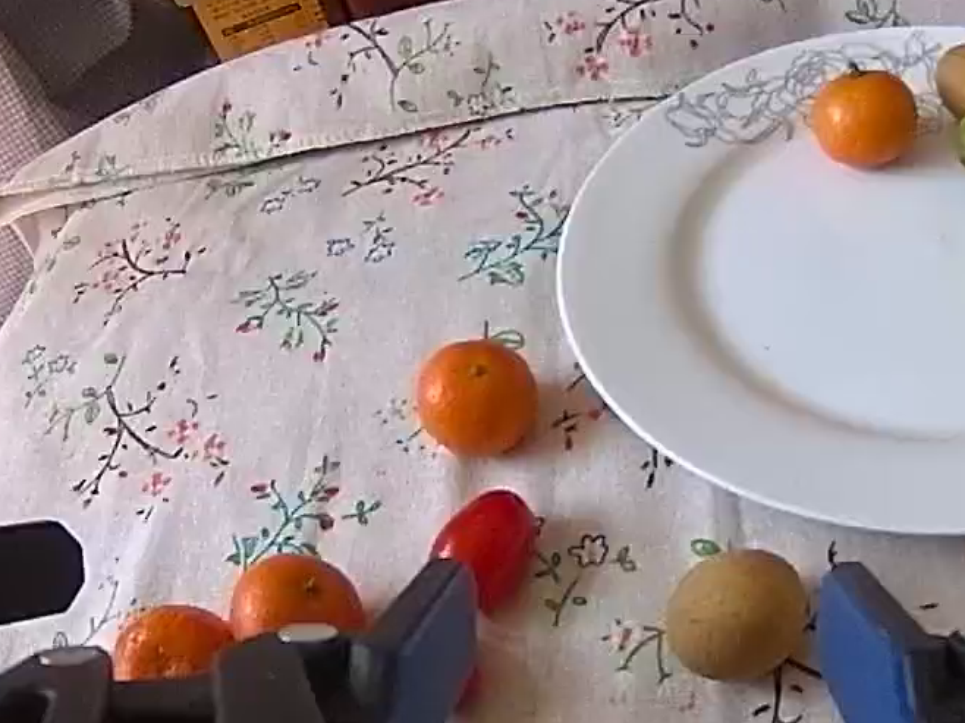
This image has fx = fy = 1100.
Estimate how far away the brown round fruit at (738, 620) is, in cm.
22.3
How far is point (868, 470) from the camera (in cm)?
23.5
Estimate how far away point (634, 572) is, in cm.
24.4
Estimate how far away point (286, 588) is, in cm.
23.0
